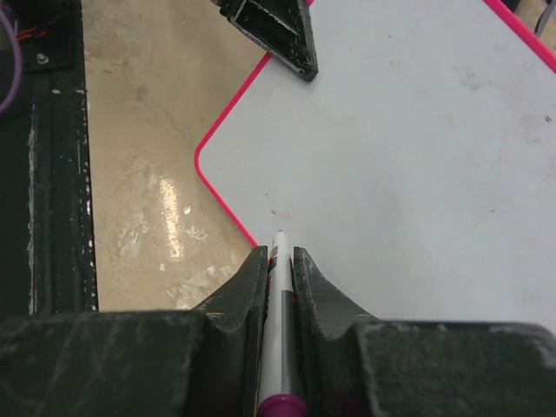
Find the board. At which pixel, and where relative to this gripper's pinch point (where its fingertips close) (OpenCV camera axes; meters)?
[408,166], offset (0.097, -0.054, 0.113)

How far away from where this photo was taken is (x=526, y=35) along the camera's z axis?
210 millimetres

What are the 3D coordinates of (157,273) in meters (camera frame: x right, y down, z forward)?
(-0.140, 0.065, 0.376)

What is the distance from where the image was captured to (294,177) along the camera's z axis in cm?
30.8

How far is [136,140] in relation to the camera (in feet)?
1.410

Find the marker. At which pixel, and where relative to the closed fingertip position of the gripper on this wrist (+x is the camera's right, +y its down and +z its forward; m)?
(278,305), offset (-0.001, 0.010, -0.045)

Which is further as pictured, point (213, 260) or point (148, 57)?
point (148, 57)

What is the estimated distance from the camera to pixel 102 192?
1.329 feet

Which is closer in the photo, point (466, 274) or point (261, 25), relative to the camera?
point (466, 274)

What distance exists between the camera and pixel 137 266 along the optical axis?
37.7 cm

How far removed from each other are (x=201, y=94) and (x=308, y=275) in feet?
1.343

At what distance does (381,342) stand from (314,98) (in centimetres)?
27.1

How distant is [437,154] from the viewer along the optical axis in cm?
25.1

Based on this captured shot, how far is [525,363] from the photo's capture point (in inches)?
1.32

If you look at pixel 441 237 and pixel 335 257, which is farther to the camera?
pixel 335 257

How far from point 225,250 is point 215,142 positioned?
0.396 feet

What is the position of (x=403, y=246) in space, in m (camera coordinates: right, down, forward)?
(0.096, 0.026, 0.275)

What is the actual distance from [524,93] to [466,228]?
0.097 metres

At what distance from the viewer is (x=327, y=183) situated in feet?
0.968
